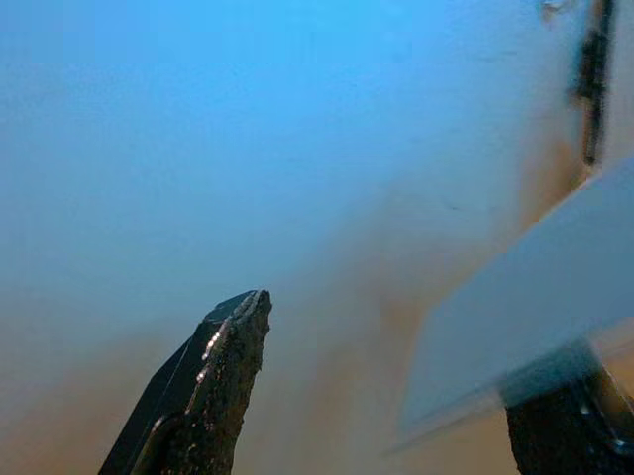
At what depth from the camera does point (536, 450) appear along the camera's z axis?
3.09 inches

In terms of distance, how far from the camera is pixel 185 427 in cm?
6.8

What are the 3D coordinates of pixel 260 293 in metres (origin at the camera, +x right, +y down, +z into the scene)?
(-0.016, 0.014, 0.107)

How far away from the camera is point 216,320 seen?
8.9 cm

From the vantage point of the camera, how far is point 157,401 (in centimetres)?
7.0

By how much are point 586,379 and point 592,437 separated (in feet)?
0.03

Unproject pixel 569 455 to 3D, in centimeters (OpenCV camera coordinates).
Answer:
(4.3, 3.8, 7.0)

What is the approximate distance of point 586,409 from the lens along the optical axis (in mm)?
69

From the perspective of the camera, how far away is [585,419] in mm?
68

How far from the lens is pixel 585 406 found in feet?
0.23

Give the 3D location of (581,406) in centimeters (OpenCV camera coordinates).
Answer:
(4.6, 2.9, 7.0)

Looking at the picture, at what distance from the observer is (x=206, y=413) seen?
2.87 inches

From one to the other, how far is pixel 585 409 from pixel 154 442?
0.07 meters

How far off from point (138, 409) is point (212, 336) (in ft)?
0.06

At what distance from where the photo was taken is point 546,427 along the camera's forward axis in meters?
0.08

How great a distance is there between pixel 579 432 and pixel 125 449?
76 mm
